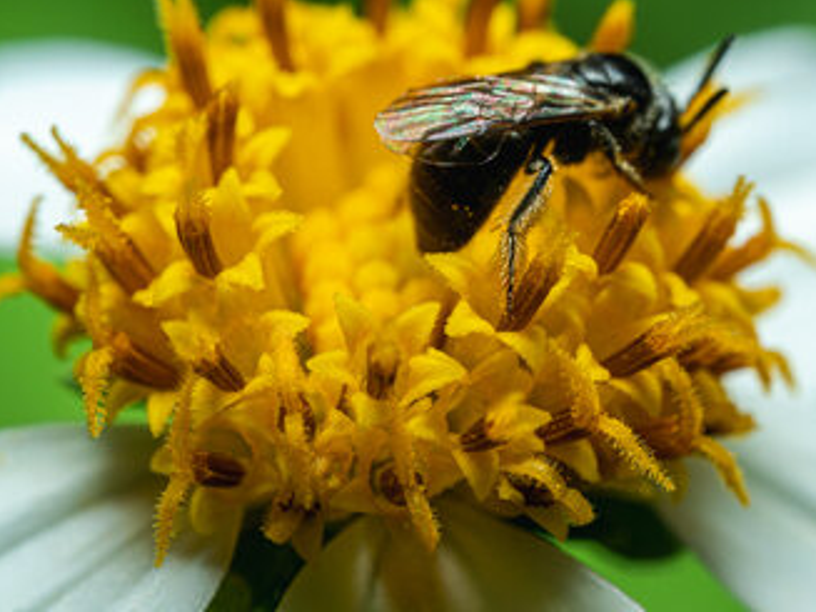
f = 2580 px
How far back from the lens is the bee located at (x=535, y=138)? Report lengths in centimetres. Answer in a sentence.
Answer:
The bee located at (x=535, y=138) lies at roughly 3.8 centimetres from the camera.
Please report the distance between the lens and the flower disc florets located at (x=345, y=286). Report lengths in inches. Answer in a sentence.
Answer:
In this image, the depth of the flower disc florets located at (x=345, y=286) is roughly 1.5 inches.
